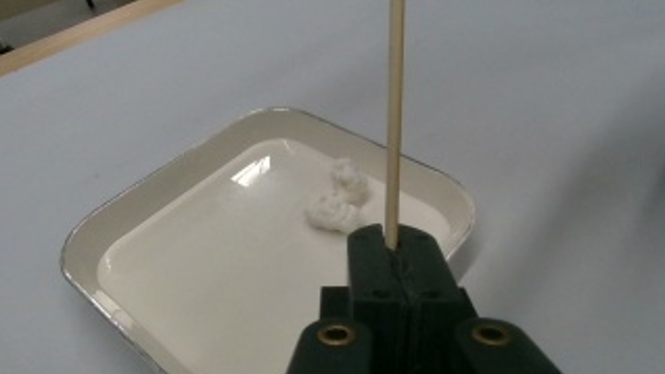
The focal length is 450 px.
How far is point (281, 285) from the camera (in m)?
0.203
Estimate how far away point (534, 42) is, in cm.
34.3
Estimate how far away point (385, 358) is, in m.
0.081
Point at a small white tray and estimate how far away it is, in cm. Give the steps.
Pixel: (197, 260)
Endpoints: (135, 346), (349, 132)
Span in pixels = sqrt((349 - 135)^2 + (346 - 132)^2) = 303 px
Actual span ≈ 14.9 cm
Distance = focal length * actual span / span in pixels = 450 * 14.9 / 303 = 22.1 cm
